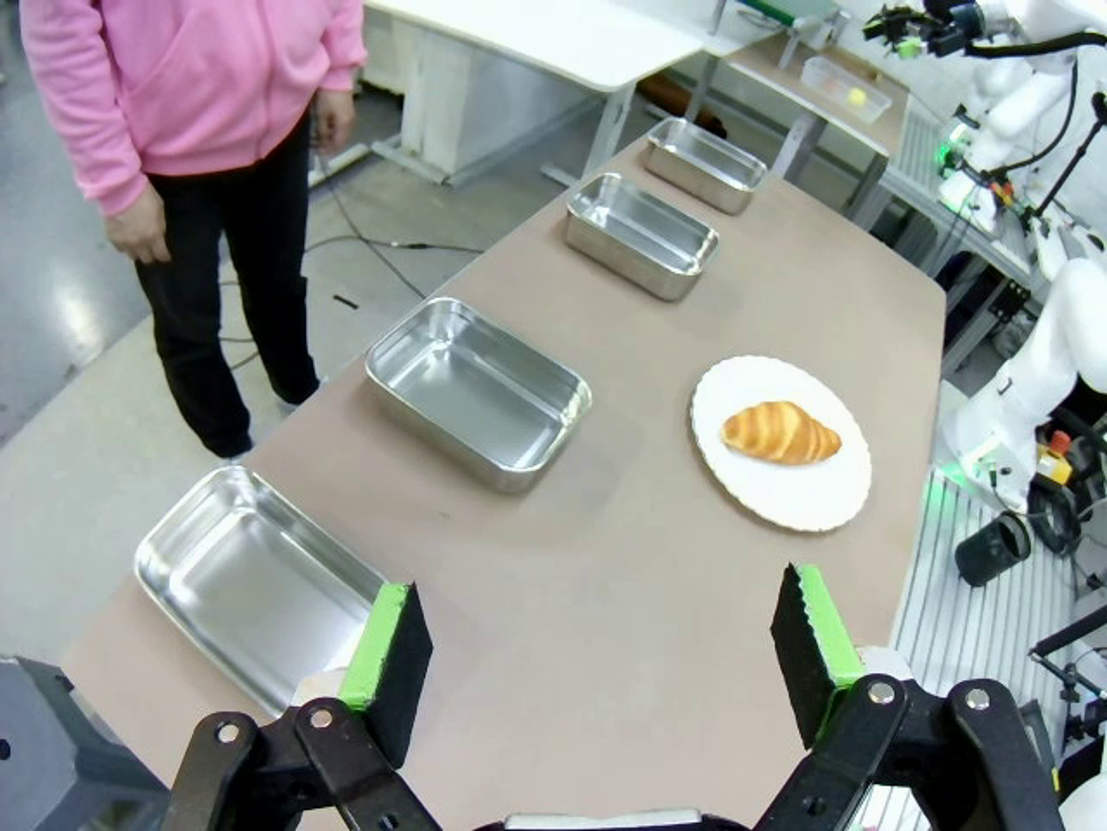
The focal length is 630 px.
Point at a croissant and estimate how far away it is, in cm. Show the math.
Pixel: (779, 431)
Edges: (781, 400), (781, 463)
Span in pixels = 463 - 400 = 63 px
True span ≈ 6.6 cm
Depth = focal length · true span / span in pixels = 630 · 6.6 / 63 = 66.0 cm
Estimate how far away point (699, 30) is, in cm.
149.9
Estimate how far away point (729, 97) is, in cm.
315.6
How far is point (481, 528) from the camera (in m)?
0.522
